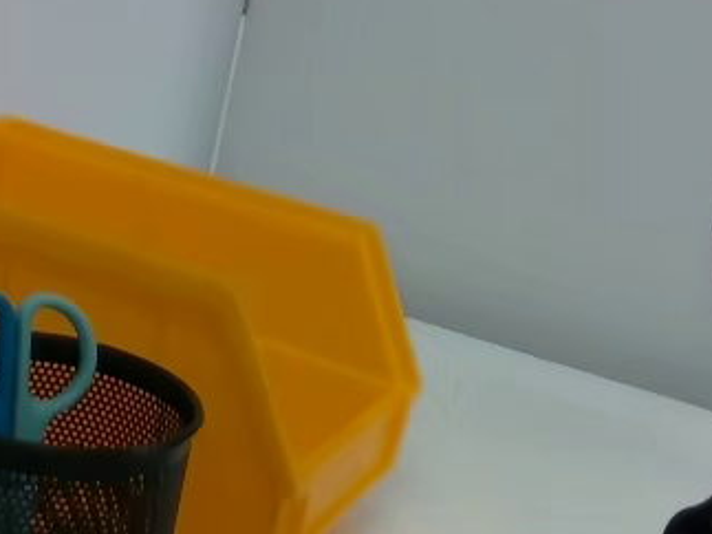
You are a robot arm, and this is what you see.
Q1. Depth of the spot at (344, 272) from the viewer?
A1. 0.557 m

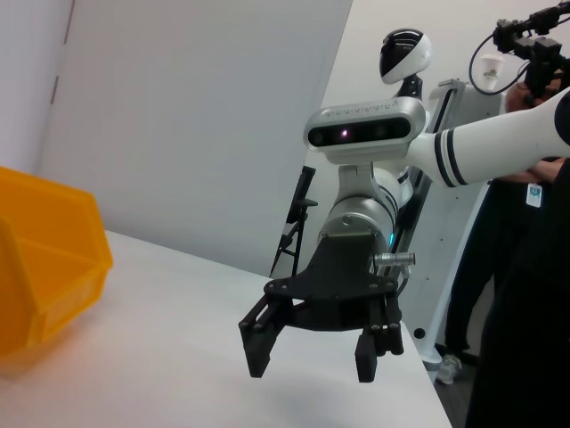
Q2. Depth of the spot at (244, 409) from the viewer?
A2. 0.459 m

